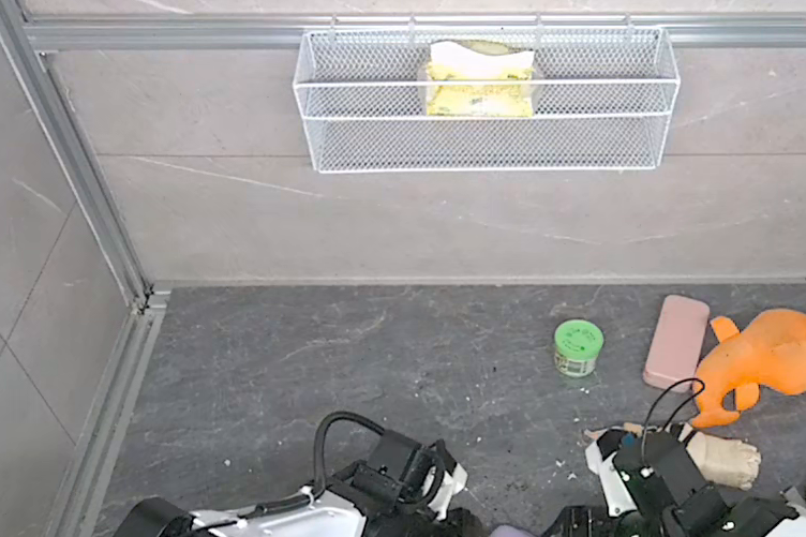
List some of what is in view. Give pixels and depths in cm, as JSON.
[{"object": "green lidded jar", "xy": [579, 342], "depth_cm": 110.2}, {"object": "orange watering can", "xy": [789, 351], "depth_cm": 105.6}]
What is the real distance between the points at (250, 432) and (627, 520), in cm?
54.5
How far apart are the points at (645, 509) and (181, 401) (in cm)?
69.5
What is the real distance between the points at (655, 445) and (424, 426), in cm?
44.8
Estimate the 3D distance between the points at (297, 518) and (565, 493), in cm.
47.2
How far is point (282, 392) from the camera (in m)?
1.105
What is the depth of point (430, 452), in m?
0.791
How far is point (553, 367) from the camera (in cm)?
113.0
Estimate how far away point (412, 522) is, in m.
0.799
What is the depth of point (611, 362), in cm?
114.2
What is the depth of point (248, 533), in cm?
54.0
